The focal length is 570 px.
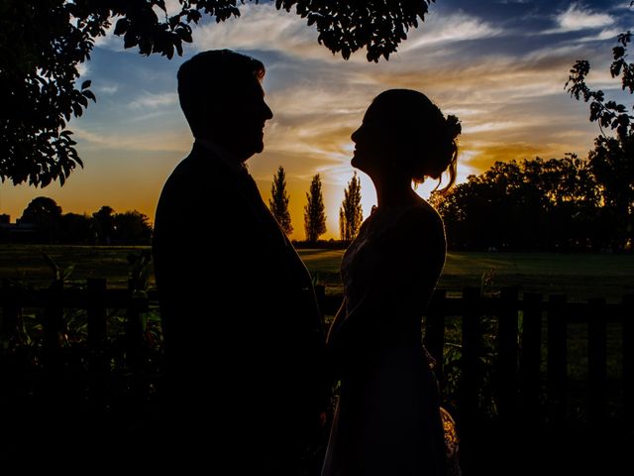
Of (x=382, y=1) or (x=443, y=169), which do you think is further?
(x=382, y=1)

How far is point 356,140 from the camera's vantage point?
7.50 ft

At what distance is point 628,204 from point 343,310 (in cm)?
794

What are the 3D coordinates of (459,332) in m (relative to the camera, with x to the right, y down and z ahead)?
(3.29, 2.19, 13.13)

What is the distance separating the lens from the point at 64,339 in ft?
17.4

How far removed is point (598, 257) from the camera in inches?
3027

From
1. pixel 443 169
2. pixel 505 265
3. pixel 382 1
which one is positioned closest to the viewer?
pixel 443 169

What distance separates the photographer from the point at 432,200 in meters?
2.58

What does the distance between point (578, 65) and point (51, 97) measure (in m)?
7.77

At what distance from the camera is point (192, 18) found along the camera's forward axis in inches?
275

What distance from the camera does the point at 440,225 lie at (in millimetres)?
2084

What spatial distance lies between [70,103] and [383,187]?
6822 mm

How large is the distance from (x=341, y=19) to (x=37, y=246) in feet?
175

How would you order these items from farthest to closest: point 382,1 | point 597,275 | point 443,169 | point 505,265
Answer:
point 505,265
point 597,275
point 382,1
point 443,169

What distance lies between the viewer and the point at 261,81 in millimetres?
1930

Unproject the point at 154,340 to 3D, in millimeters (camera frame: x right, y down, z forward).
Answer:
(-1526, 960, 5320)

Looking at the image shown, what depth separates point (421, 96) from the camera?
2262 mm

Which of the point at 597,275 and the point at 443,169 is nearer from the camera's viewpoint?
the point at 443,169

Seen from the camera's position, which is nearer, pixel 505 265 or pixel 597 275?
pixel 597 275

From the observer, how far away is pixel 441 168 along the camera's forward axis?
93.7 inches

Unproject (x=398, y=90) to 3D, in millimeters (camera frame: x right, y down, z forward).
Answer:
(322, -580, 2240)

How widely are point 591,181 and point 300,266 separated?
11.6 meters

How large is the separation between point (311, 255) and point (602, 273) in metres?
28.6
